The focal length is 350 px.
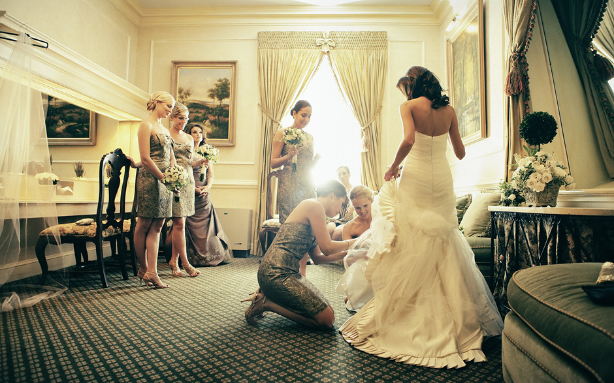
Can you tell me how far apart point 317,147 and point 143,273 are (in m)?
3.68

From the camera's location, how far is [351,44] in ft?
19.9

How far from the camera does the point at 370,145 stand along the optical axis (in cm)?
594

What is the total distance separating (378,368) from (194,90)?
5718 mm

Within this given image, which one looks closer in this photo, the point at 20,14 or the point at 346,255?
the point at 346,255

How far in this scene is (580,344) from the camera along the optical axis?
3.41 feet

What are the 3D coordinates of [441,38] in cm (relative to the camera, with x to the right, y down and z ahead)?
(230, -262, 593)

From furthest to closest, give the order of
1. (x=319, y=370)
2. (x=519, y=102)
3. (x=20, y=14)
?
(x=20, y=14), (x=519, y=102), (x=319, y=370)

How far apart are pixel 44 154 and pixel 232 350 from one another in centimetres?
230

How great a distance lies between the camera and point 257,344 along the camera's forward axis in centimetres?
201

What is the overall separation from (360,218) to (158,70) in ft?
16.7

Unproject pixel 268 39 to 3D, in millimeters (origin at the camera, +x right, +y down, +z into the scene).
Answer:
(-678, -2701, 6145)

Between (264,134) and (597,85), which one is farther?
(264,134)

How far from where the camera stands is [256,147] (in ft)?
20.2

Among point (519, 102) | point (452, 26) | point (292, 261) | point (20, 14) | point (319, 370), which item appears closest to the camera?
point (319, 370)

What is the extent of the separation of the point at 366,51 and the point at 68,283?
5.43 metres

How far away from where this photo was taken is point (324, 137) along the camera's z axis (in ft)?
20.3

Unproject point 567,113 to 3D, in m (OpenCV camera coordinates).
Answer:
(2.15, -0.64, 2.85)

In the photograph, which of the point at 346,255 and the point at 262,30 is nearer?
the point at 346,255

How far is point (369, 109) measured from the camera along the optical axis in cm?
600

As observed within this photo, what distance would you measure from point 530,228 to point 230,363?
1.93m

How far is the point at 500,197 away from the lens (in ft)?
10.7

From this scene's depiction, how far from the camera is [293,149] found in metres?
3.28
